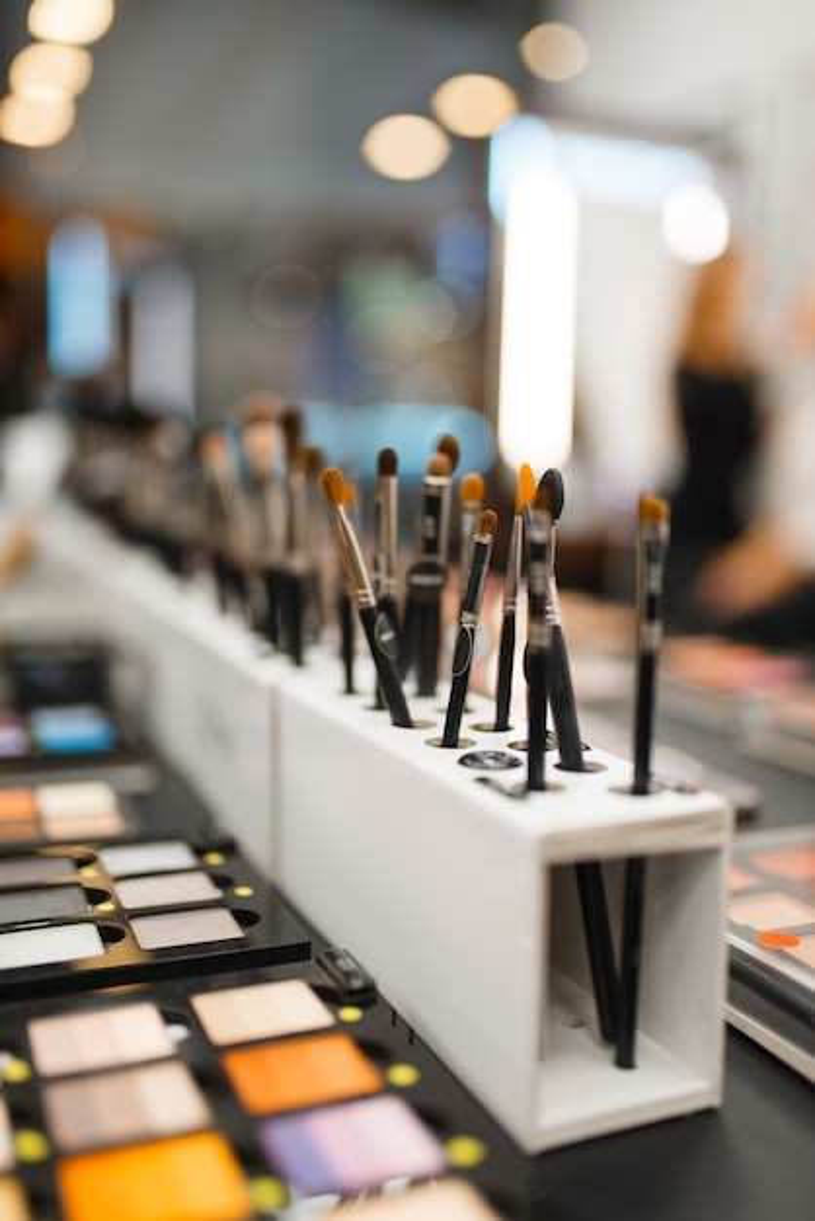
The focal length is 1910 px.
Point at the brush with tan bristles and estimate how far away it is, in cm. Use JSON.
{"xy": [642, 746], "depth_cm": 48.4}
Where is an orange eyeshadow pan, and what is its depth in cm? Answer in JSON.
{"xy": [301, 1073], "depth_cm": 48.0}
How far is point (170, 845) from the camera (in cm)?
64.7
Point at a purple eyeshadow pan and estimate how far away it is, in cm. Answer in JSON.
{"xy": [351, 1147], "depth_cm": 45.0}
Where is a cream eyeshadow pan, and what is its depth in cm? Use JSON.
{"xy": [98, 1040], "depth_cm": 49.4}
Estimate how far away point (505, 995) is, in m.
0.469
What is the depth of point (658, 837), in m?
0.471
